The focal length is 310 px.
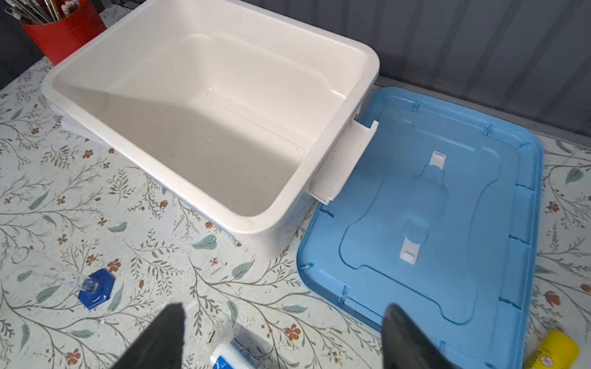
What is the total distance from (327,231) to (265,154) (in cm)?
14.6

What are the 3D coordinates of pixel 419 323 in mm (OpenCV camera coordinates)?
(133, 139, 359)

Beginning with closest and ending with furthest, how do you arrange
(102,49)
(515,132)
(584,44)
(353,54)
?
(353,54)
(102,49)
(584,44)
(515,132)

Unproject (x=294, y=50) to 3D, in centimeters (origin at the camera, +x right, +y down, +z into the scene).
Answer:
(-0.2, -16.1, 37.6)

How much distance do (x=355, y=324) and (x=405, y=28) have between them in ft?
1.34

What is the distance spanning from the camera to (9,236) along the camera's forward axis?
1.416ft

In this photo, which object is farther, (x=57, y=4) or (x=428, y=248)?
(x=57, y=4)

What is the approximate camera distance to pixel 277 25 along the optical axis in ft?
1.19

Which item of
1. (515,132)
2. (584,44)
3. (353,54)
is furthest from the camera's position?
(515,132)

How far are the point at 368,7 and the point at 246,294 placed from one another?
43.9 centimetres

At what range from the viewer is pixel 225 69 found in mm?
481

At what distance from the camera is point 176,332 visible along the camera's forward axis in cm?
8.9

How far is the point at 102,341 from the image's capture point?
0.37 metres

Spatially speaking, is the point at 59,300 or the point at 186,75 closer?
the point at 59,300

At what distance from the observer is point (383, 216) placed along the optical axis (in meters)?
0.42

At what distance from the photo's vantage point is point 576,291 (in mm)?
373

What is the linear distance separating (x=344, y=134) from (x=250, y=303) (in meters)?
0.22

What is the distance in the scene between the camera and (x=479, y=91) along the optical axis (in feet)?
1.66

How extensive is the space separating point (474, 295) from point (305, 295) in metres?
0.19

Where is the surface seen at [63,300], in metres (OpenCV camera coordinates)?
(-0.291, 0.134, 0.390)

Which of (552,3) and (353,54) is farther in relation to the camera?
(552,3)

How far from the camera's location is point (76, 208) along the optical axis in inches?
17.63

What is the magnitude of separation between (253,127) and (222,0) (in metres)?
0.18
